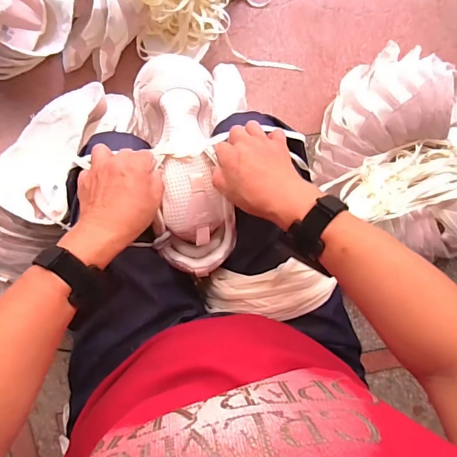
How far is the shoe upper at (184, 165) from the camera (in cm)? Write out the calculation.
Edge pixels: (163, 55), (201, 276)
Actual size ≈ 27.0 cm
Size in the image = √((201 − 163)² + (276 − 55)²) = 224 px
Focal length ≈ 390 px
Depth = focal length × actual size ÷ size in the image = 390 × 27.0 ÷ 224 = 47.0 cm
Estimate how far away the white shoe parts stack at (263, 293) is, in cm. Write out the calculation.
Edge pixels: (206, 301), (337, 282)
Actual size ≈ 16.2 cm
Size in the image = √((337 − 206)² + (301 − 282)²) = 132 px
Depth = focal length × actual size ÷ size in the image = 390 × 16.2 ÷ 132 = 47.9 cm
